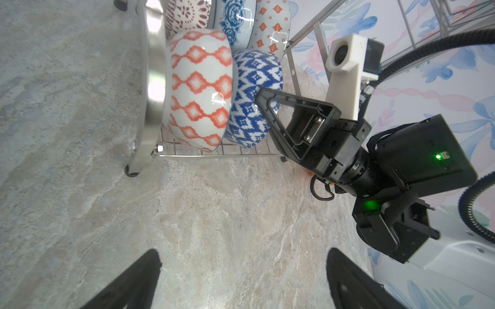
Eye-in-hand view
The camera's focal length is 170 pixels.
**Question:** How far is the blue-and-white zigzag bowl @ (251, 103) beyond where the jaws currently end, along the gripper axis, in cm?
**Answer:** approx. 12.0 centimetres

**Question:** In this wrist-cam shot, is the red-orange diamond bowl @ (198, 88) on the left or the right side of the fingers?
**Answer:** left

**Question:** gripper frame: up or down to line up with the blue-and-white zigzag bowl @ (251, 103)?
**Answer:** up

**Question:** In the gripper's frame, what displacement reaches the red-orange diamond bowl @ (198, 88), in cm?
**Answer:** 3.5 centimetres to the left, then 7.2 centimetres up, then 8.0 centimetres forward

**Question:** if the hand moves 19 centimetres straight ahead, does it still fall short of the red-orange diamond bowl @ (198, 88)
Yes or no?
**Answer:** no

